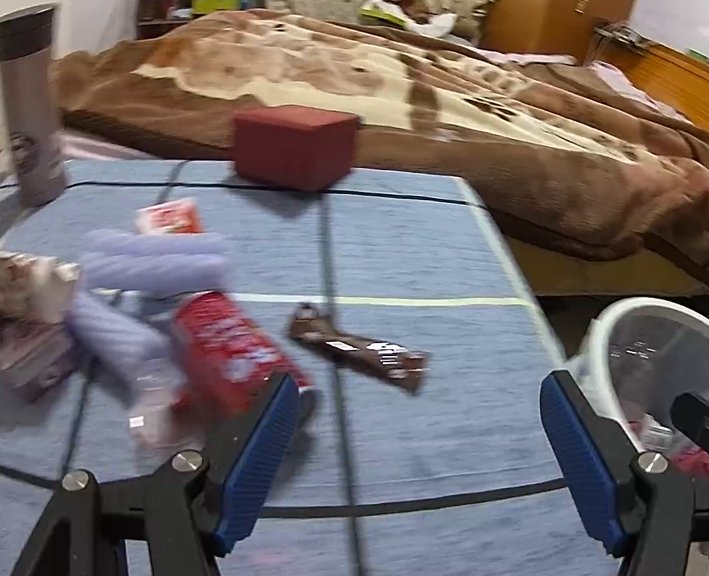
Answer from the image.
<question>Say the depth of the small red-white pack at (171, 216). Measure in m. A rough figure will do. Use a full sentence.</question>
<answer>The camera is separated from the small red-white pack at (171, 216) by 0.30 meters.</answer>
<question>Depth reading at the red can at (233, 359)? Measure in m. A rough figure will do. Use a full sentence.</question>
<answer>The z-distance from the camera to the red can at (233, 359) is 0.20 meters.</answer>
<question>How far is the brown blanket at (492, 118) to the dark red box at (294, 146)? Measure in m. A rough figure will do. Use a full sentence.</question>
<answer>Measured in 3D, the distance from the brown blanket at (492, 118) to the dark red box at (294, 146) is 0.63 meters.</answer>
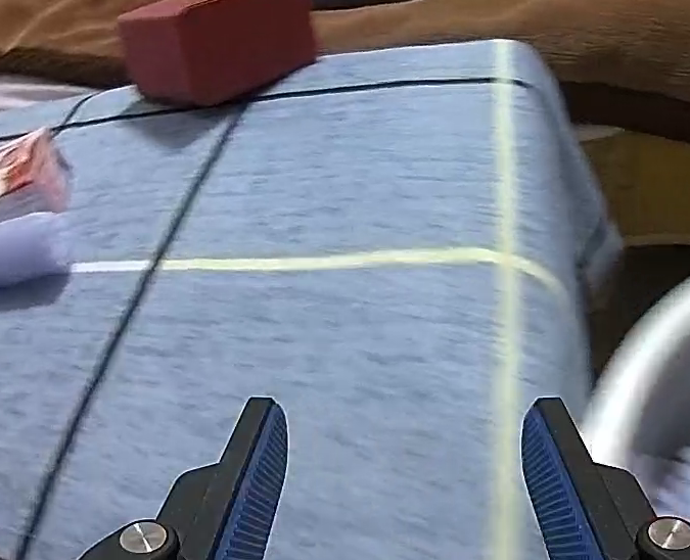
<question>Say the depth of the spot at pixel (250, 193). Measure in m. A rough figure will do. Use a full sentence.</question>
<answer>The camera is separated from the spot at pixel (250, 193) by 0.31 meters.</answer>
<question>Depth reading at the spot at pixel (42, 342)? Measure in m. A rough figure will do. Use a full sentence.</question>
<answer>The z-distance from the camera to the spot at pixel (42, 342) is 0.26 meters.</answer>
<question>How far is the spot at pixel (310, 381) to the spot at pixel (338, 529)? Measure in m. A rough figure will do. Use a full sentence.</question>
<answer>Measured in 3D, the distance from the spot at pixel (310, 381) to the spot at pixel (338, 529) is 0.06 meters.</answer>
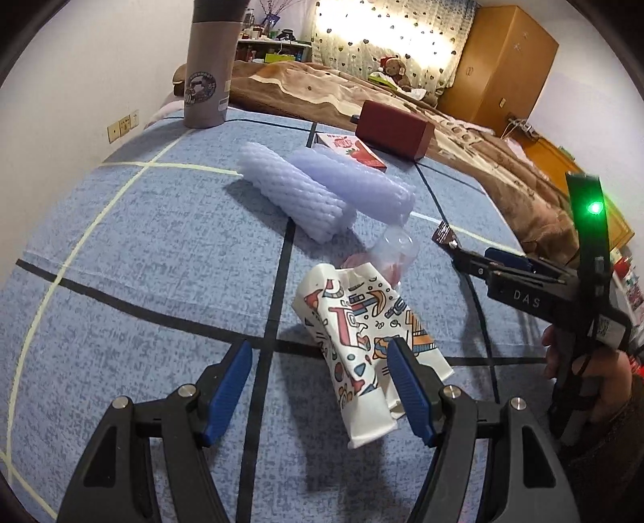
<question>Say the depth of the crushed paper cup at (358, 334). Measure in m. A rough figure will do. Use a full sentence.</question>
<answer>The camera is separated from the crushed paper cup at (358, 334) by 0.09 meters.</answer>
<question>Depth reading at the blue tablecloth at (141, 262)? Measure in m. A rough figure will do. Use a full sentence.</question>
<answer>The z-distance from the camera to the blue tablecloth at (141, 262) is 0.13 meters.</answer>
<question>How far is the spot at pixel (415, 403) to the crushed paper cup at (358, 334)? Measure in m. A rough figure will do. Use a full sentence.</question>
<answer>Measured in 3D, the distance from the spot at pixel (415, 403) to the crushed paper cup at (358, 334) is 0.04 meters.</answer>
